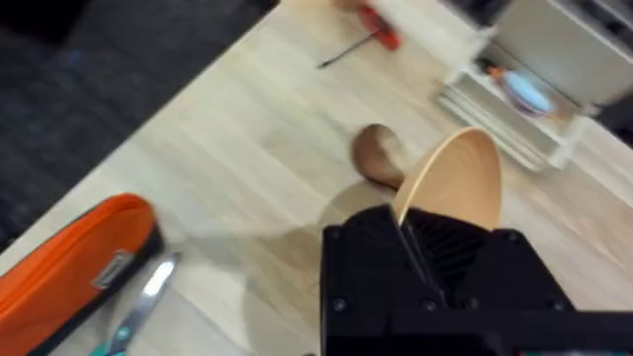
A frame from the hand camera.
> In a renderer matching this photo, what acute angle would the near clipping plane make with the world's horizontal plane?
19 deg
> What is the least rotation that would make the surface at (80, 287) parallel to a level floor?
71 deg
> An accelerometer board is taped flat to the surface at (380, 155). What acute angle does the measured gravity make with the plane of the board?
86 deg
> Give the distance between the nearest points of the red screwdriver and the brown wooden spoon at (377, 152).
10.5 centimetres
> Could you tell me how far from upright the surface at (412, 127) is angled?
90 deg
